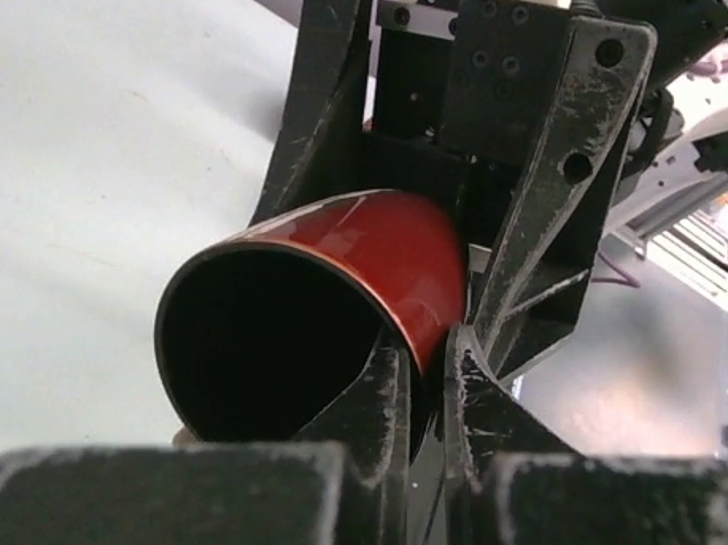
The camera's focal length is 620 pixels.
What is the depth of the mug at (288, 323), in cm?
15.8
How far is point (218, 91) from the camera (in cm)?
72.9
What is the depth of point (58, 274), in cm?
55.1
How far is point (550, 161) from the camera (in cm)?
16.9
